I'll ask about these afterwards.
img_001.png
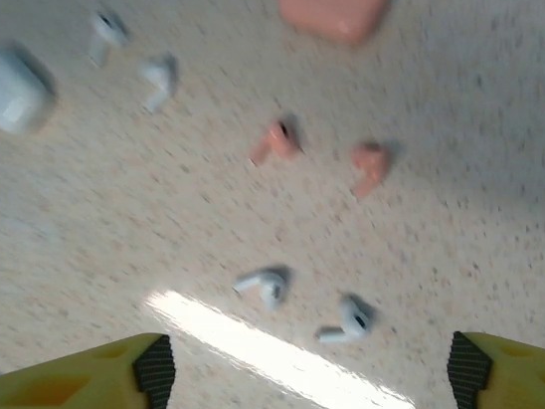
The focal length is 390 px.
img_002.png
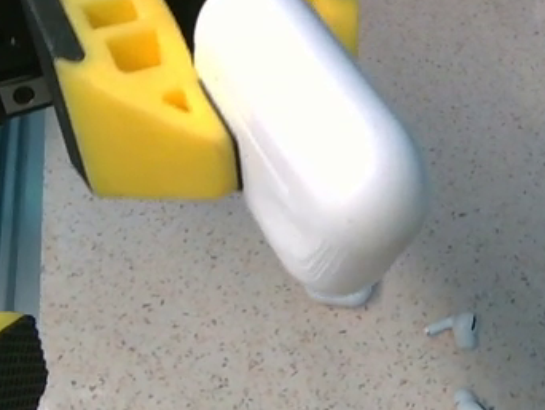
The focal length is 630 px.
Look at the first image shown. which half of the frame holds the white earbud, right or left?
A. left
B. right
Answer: A
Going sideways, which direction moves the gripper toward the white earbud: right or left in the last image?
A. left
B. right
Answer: B
